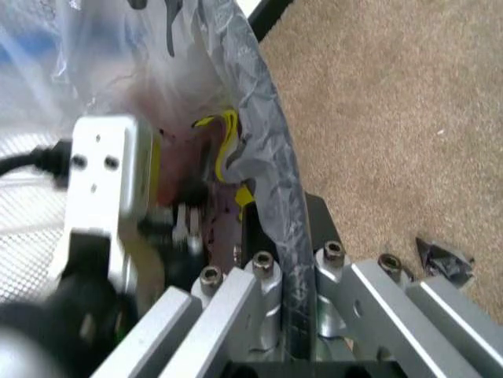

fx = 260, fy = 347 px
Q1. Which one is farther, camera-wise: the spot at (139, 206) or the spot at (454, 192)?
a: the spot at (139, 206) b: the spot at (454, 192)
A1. b

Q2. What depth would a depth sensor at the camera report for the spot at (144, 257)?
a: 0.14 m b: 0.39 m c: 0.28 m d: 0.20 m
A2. a

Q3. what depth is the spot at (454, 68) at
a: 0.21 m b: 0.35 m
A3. b

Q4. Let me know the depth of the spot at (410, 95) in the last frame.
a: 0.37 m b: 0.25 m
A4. a

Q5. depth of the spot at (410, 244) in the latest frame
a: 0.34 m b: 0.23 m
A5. a

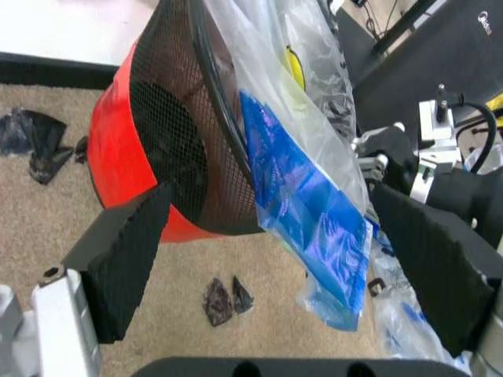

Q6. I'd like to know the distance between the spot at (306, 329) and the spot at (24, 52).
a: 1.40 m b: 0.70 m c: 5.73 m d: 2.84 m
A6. b

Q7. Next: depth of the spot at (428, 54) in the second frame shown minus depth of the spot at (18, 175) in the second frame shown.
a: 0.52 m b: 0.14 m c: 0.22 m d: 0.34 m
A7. c

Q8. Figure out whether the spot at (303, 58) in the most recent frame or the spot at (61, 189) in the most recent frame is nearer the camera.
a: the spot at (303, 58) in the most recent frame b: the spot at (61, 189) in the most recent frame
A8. a

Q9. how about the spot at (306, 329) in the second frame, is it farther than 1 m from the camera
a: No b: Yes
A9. a

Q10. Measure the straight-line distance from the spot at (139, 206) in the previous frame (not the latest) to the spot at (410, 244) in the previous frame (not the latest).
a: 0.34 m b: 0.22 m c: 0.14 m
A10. a

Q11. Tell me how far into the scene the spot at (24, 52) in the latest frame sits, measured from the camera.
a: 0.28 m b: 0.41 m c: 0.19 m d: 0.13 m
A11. b

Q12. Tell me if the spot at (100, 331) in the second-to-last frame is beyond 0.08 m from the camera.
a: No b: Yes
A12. b

